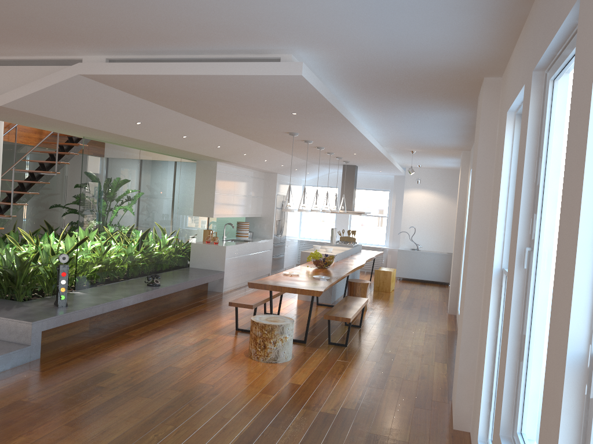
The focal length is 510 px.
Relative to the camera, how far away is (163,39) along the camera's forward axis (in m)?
3.51

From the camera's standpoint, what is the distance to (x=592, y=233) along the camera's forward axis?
129 cm

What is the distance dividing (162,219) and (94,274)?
172 centimetres

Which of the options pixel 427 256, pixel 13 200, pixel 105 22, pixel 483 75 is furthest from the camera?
pixel 427 256

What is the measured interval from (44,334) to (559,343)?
17.1ft

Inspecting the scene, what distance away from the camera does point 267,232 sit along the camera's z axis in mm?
11331

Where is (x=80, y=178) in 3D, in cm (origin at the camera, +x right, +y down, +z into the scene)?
(-412, -83, 978)

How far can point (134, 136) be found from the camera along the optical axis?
591 cm

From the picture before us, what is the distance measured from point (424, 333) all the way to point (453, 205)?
588cm

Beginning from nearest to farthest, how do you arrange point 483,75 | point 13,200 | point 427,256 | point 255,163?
point 483,75 → point 13,200 → point 255,163 → point 427,256

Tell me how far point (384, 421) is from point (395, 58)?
8.98 ft

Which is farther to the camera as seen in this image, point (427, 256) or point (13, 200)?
point (427, 256)

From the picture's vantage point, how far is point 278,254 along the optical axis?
11.8m

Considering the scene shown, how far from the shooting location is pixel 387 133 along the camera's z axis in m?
7.14

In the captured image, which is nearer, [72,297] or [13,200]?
[72,297]

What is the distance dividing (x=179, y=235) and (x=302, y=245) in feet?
17.9

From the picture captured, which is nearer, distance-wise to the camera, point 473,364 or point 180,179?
point 473,364

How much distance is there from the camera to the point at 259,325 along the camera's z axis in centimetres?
527

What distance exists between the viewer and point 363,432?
380cm

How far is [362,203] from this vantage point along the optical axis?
1348 cm

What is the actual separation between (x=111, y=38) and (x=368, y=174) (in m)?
10.2

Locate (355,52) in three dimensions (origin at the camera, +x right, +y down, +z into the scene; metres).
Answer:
(0.40, -1.15, 3.49)

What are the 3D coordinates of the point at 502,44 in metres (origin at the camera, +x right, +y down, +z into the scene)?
(1.24, -1.07, 3.10)
